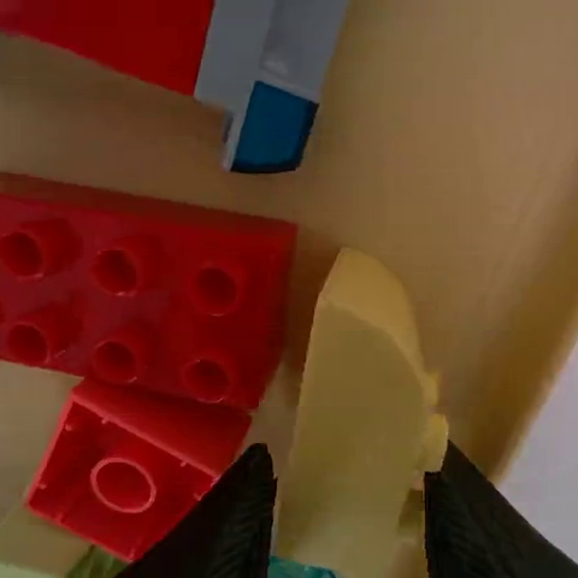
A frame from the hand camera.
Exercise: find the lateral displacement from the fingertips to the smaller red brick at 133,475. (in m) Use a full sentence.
The side-to-side move that centers the gripper on the smaller red brick at 133,475 is 0.043 m to the left.

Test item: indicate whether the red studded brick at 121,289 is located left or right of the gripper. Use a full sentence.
In the photo, the red studded brick at 121,289 is found to the left of the gripper.

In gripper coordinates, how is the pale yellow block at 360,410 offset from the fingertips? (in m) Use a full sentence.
To touch the pale yellow block at 360,410, the robot must shift its gripper 0.002 m to the right, 0.025 m up and 0.013 m back.

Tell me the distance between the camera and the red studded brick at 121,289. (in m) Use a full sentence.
The camera's distance to the red studded brick at 121,289 comes out to 0.078 m.

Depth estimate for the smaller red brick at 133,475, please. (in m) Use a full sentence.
In this image, the depth of the smaller red brick at 133,475 is roughly 0.092 m.

